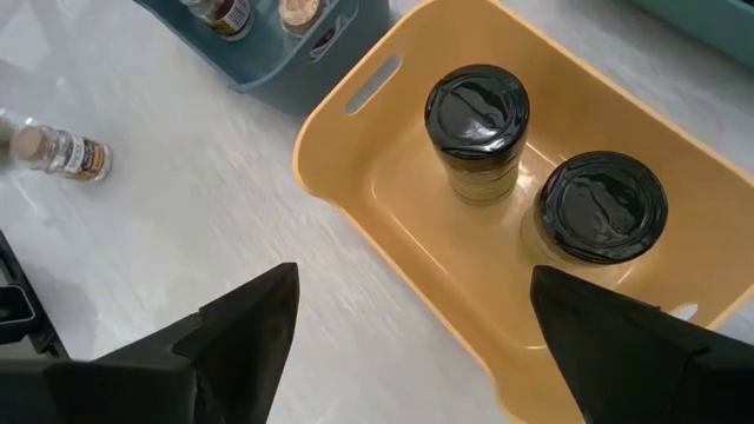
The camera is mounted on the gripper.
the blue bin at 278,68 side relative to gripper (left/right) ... left
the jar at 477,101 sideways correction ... right 30 millimeters
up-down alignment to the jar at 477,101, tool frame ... up 43 millimeters
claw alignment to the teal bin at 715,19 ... right 172 millimeters; up 82 millimeters
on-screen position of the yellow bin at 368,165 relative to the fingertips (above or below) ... above
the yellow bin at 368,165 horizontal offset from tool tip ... left 19 millimeters
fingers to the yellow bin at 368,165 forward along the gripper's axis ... 170 millimeters
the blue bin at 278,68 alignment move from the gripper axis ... left 72 millimeters; up 56 millimeters
